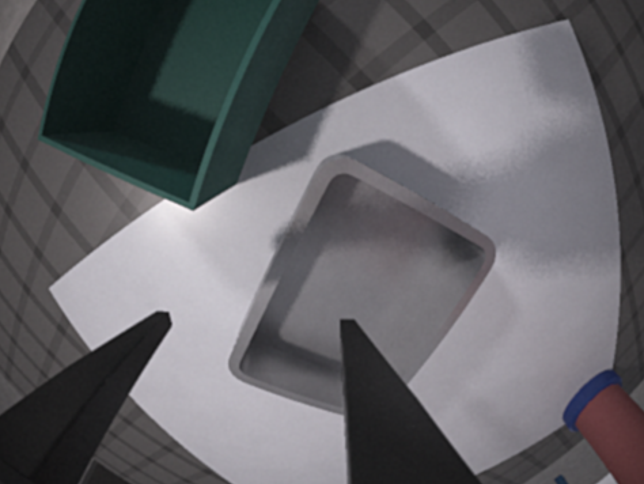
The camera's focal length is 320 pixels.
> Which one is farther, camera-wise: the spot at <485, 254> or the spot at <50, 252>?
The spot at <50, 252>
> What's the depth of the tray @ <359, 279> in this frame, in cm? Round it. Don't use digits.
Nineteen centimetres
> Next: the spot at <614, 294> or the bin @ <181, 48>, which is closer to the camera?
The bin @ <181, 48>
